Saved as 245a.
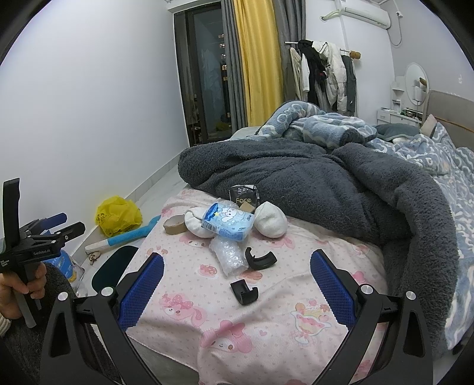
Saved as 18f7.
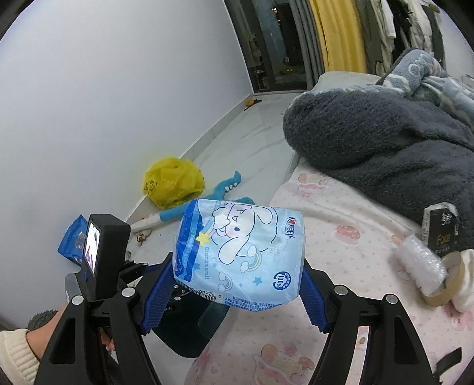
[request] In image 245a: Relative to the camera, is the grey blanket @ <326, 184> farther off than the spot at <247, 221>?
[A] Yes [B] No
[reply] A
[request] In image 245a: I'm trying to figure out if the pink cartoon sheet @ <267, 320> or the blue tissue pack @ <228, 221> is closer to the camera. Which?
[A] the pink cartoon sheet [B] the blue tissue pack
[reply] A
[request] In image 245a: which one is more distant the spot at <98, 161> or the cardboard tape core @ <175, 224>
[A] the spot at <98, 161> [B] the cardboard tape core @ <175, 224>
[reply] A
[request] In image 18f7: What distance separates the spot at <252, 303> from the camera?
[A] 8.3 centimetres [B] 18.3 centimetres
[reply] A
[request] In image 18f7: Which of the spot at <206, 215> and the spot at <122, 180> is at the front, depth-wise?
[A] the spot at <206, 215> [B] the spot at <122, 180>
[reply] A
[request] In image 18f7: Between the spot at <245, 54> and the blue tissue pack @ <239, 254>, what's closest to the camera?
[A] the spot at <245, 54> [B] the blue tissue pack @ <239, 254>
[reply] B
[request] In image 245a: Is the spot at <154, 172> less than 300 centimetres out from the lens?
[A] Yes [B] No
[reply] A
